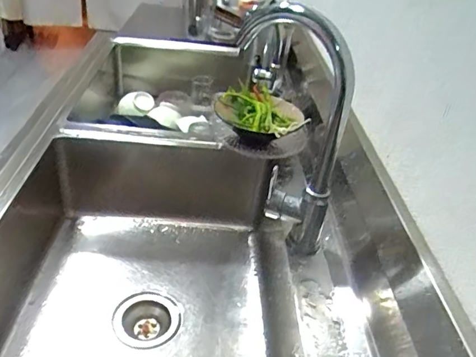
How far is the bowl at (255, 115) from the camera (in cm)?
88.3
